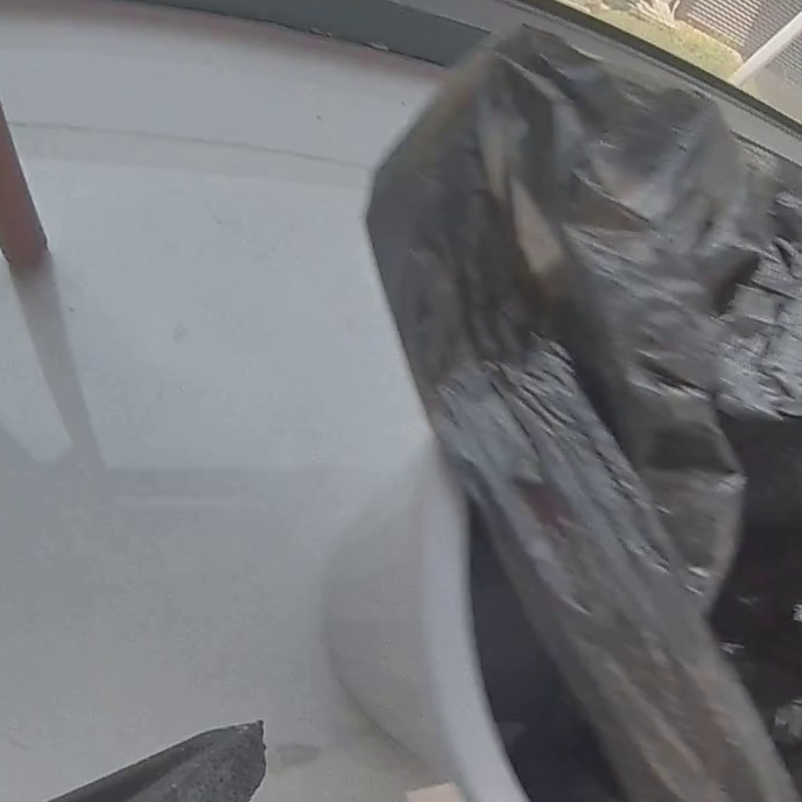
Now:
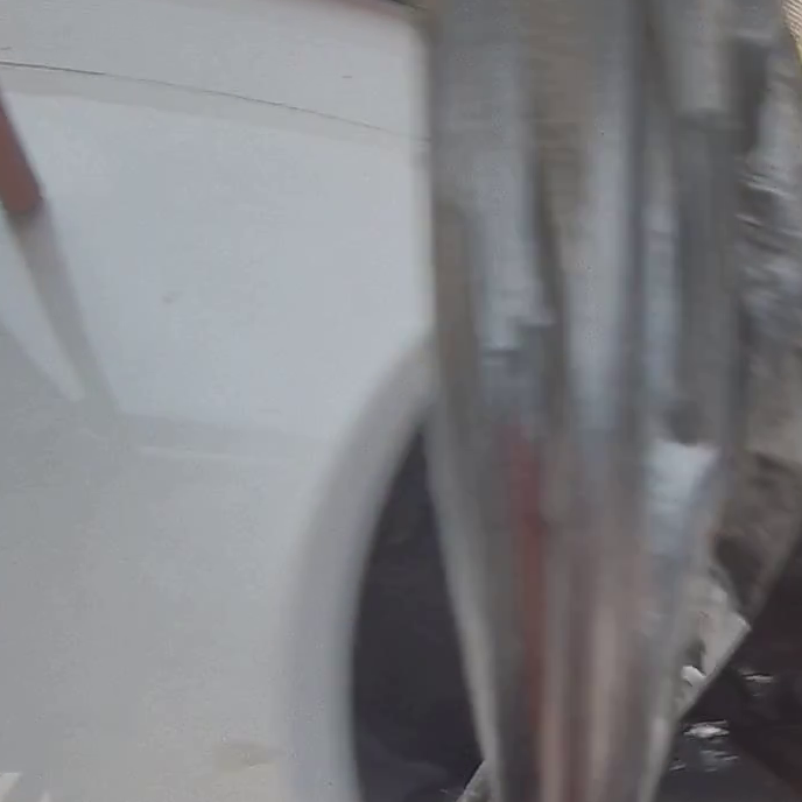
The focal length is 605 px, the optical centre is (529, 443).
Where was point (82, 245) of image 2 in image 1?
[82, 288]
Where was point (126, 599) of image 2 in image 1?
[161, 620]
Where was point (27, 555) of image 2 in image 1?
[60, 587]
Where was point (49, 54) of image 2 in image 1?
[27, 107]
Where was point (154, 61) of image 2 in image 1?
[130, 109]
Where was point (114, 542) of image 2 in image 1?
[144, 566]
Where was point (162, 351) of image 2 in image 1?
[171, 383]
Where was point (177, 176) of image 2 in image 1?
[166, 217]
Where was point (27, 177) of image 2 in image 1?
[24, 227]
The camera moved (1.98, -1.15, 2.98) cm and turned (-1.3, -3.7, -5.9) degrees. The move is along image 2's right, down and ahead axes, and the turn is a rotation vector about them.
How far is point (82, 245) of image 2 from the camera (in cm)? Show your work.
Same point in image 1: (82, 288)
Lens distortion: too large to triangulate
Depth ≈ 28.2 cm
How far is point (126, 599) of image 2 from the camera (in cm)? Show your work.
Same point in image 1: (161, 620)
Lens distortion: too large to triangulate
Depth ≈ 26.3 cm
